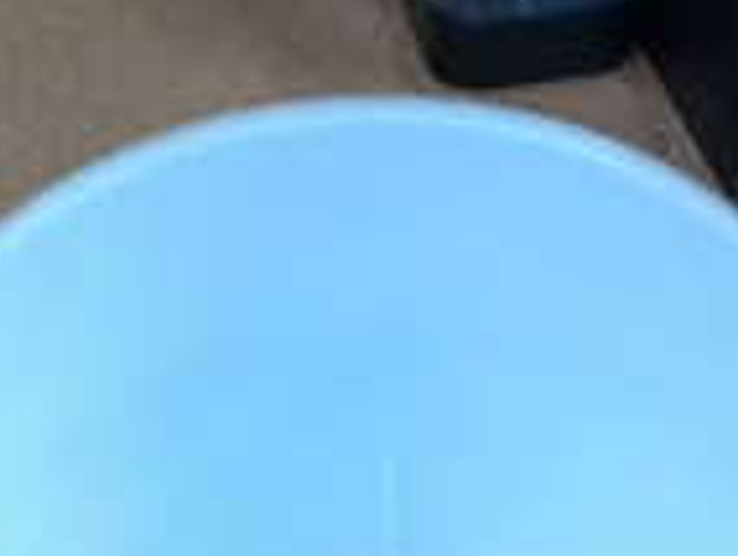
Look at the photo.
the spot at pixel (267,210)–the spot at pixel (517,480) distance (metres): 0.04
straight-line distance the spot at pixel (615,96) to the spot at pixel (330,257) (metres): 0.44
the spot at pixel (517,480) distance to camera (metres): 0.16
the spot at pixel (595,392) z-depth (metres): 0.15
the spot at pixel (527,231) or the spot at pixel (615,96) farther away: spot at pixel (615,96)
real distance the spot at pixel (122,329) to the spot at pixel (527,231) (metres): 0.04
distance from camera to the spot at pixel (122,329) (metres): 0.14
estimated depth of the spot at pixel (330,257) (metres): 0.14
